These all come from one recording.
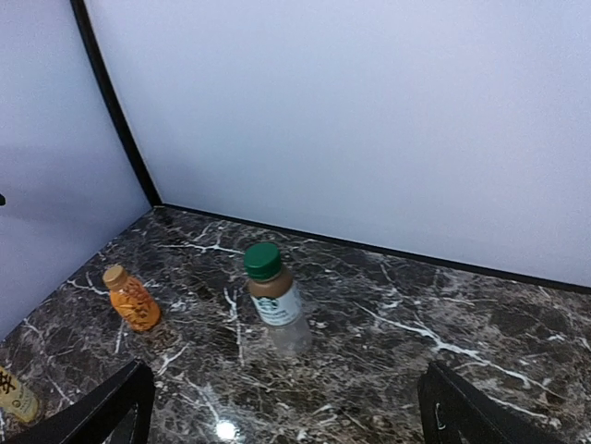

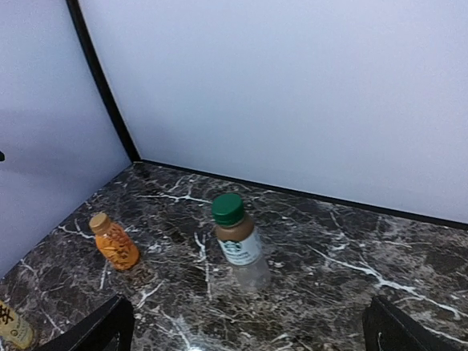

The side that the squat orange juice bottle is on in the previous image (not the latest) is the left.
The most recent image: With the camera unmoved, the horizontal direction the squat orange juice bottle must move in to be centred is right.
